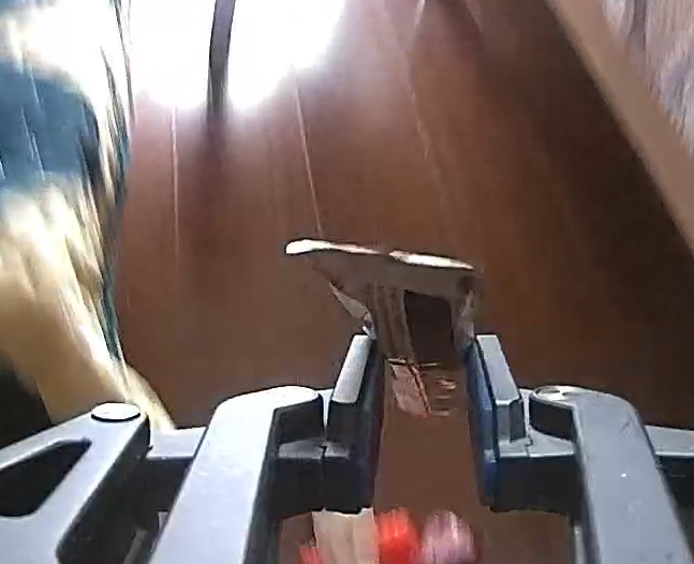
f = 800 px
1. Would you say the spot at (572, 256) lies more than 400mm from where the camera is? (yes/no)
Yes.
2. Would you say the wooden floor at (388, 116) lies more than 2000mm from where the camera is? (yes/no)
No.
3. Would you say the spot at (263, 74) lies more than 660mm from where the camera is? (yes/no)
Yes.
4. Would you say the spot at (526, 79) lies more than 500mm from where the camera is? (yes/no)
Yes.
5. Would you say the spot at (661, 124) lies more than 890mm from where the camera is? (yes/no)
No.
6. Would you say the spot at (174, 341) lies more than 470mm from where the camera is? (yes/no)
Yes.
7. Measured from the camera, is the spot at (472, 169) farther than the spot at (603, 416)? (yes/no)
Yes.
